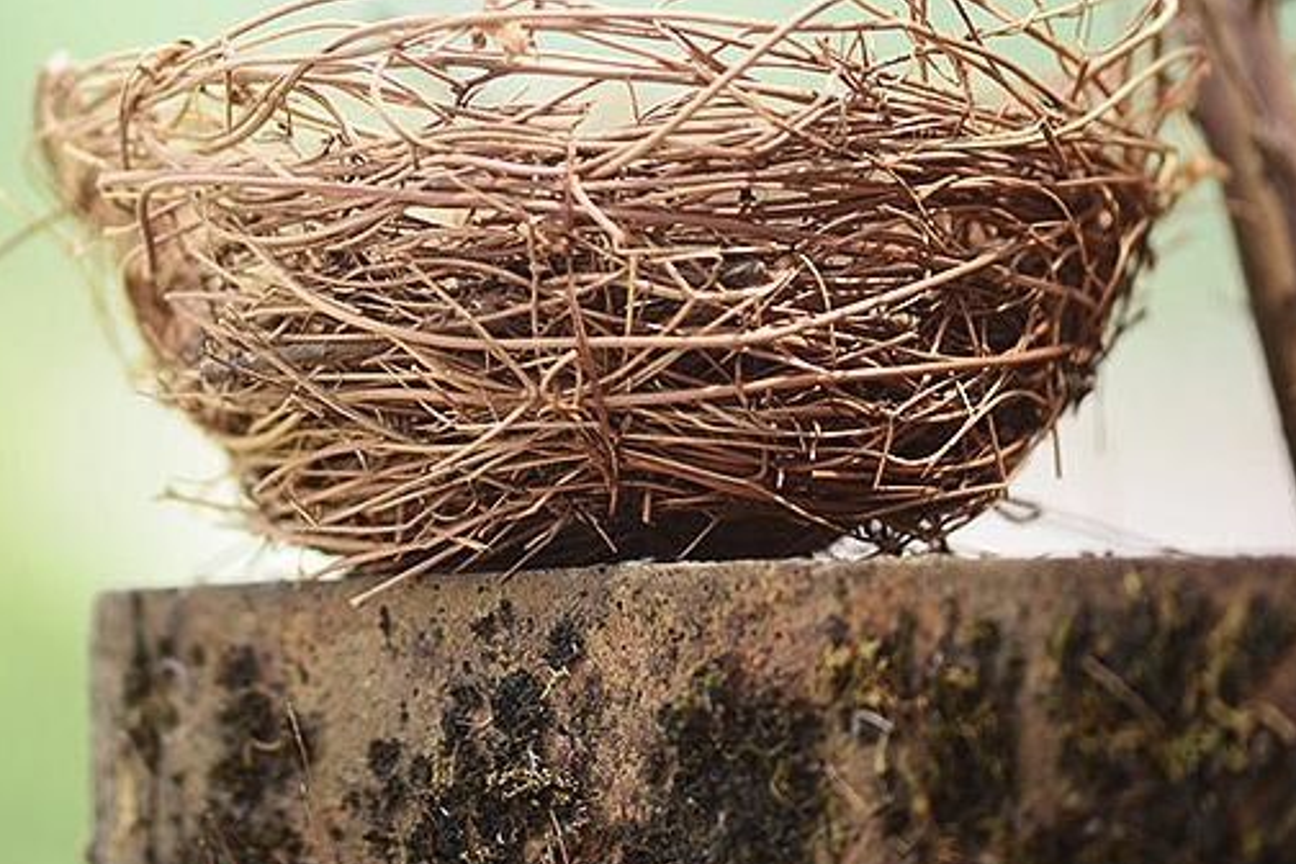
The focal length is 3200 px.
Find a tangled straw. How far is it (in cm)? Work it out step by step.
Pixel: (623, 261)
Edges: (122, 276), (1148, 237)
Size in pixels = √((1148 − 122)² + (276 − 237)²) = 1027 px
Actual size ≈ 11.0 cm
Distance = focal length × actual size ÷ size in pixels = 3200 × 11.0 ÷ 1027 = 34.3 cm
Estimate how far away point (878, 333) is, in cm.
34.3
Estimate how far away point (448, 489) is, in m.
0.35
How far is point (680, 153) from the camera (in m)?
0.33
